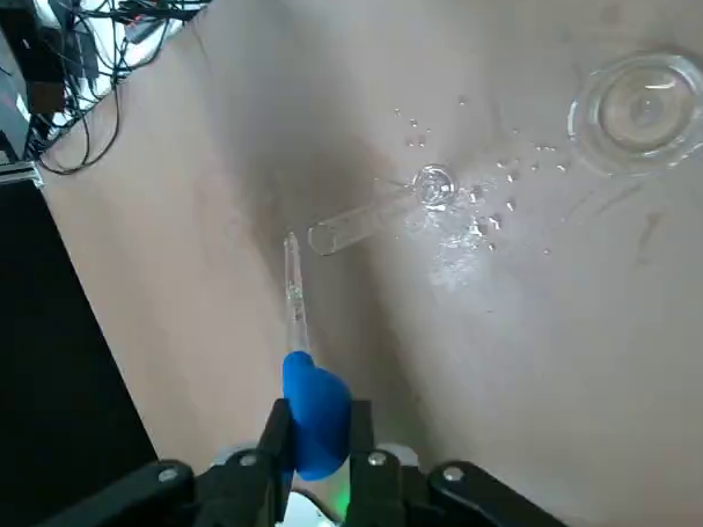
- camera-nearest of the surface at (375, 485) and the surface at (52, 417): The surface at (375, 485).
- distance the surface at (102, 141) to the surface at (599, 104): 99.2 cm.
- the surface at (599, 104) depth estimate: 44.7 cm.
